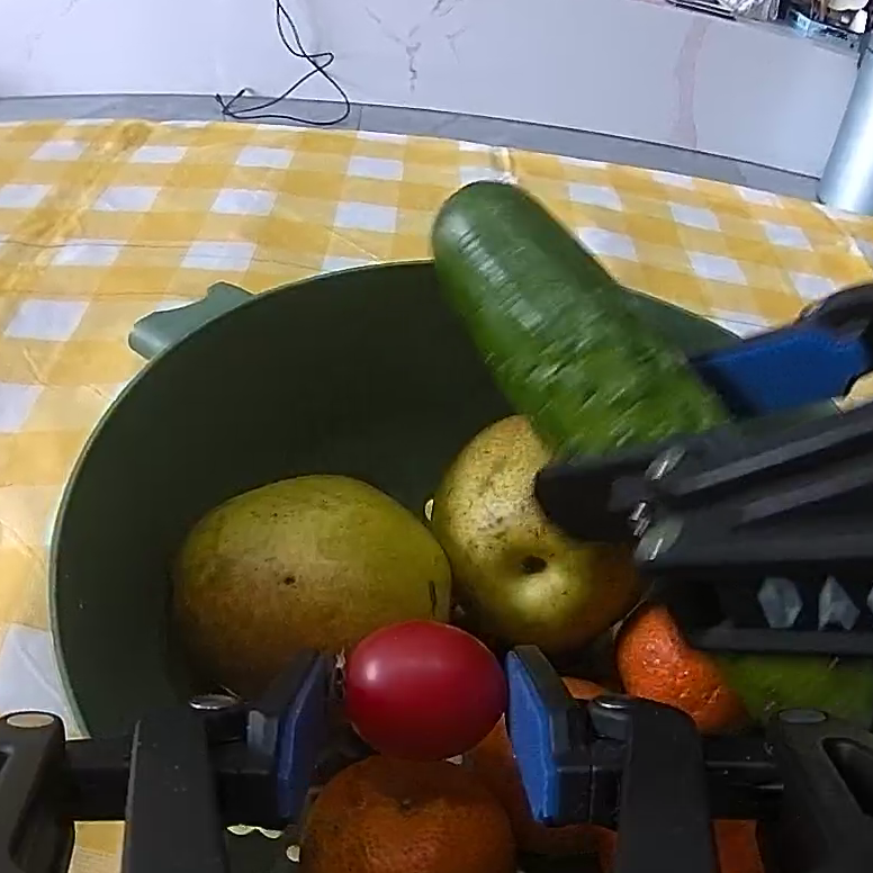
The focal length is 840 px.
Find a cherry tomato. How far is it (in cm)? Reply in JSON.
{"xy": [424, 689], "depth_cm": 14.9}
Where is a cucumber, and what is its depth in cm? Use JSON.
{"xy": [563, 338], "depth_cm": 17.6}
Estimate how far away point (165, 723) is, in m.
0.101
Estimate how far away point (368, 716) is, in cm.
15.1
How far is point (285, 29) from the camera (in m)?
1.477
